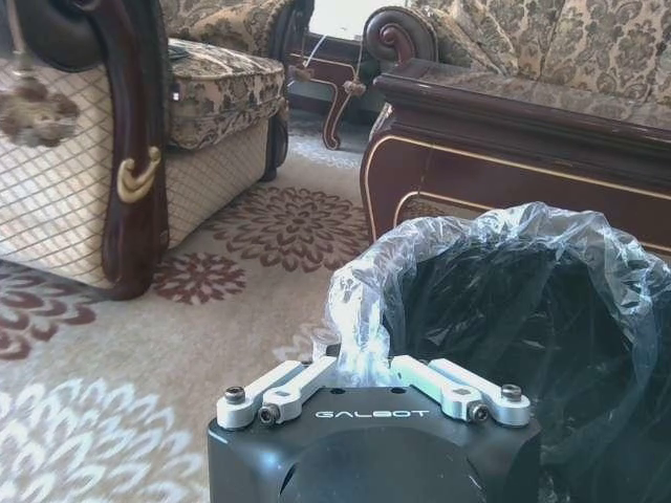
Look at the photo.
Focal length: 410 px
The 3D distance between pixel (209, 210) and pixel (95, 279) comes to 15 in.
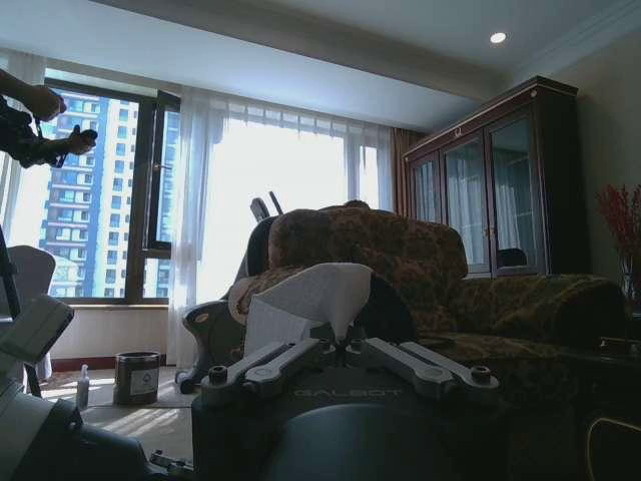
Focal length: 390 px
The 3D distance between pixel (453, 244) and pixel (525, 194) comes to 47 in.
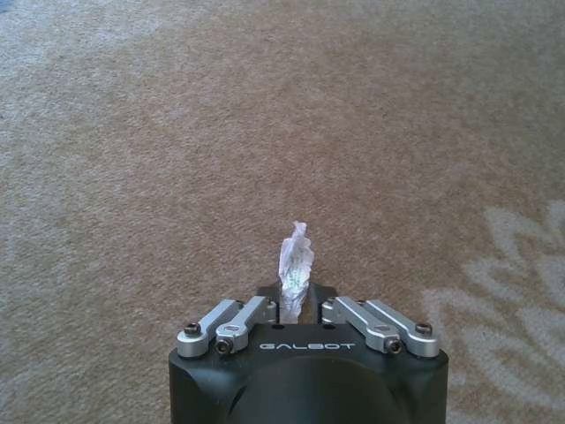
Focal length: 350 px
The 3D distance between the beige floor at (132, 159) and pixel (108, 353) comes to 5 in.
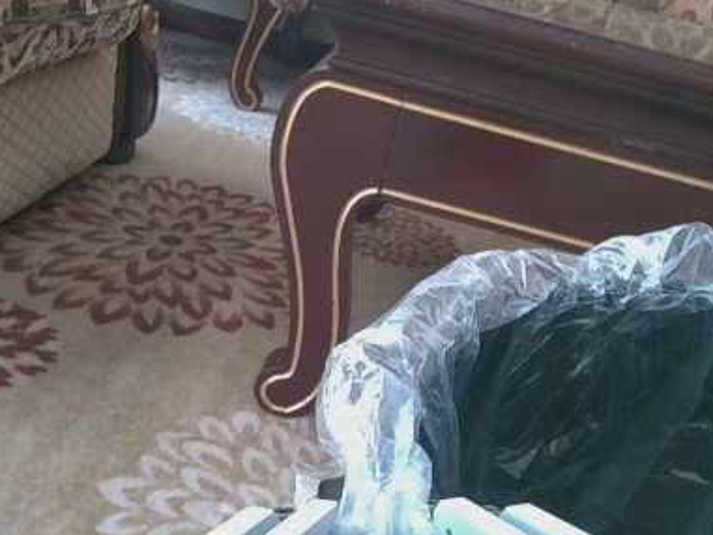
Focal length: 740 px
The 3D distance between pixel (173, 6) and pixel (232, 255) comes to 65 in.
